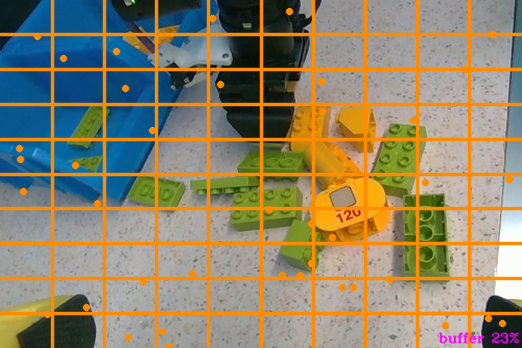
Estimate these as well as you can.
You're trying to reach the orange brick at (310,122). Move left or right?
right

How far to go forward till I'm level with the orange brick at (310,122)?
12.2in

